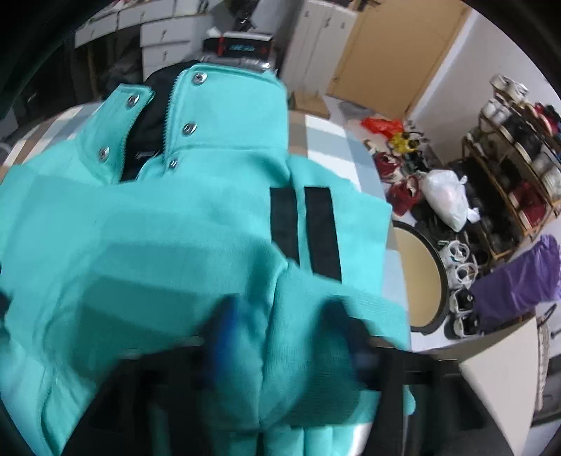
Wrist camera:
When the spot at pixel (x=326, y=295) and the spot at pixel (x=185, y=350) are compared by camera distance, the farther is the spot at pixel (x=326, y=295).
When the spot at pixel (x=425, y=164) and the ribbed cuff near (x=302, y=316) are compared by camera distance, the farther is the spot at pixel (x=425, y=164).
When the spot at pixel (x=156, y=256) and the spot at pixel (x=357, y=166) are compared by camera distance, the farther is the spot at pixel (x=357, y=166).
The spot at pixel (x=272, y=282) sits 4.0 inches from the camera.
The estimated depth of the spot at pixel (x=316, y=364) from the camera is 3.5 inches.
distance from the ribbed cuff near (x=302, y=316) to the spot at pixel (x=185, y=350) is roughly 2.2 inches
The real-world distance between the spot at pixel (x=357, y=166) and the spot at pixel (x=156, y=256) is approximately 9.1 inches.
